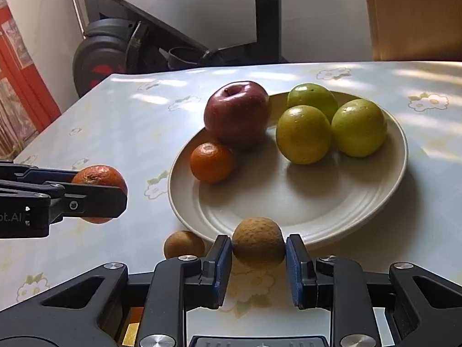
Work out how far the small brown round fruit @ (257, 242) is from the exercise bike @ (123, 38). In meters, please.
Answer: 1.006
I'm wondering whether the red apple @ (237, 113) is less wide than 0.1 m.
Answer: yes
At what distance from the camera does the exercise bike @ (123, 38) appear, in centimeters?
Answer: 95.2
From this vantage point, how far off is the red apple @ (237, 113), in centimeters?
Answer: 29.1
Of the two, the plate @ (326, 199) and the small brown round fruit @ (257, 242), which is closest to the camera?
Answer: small brown round fruit
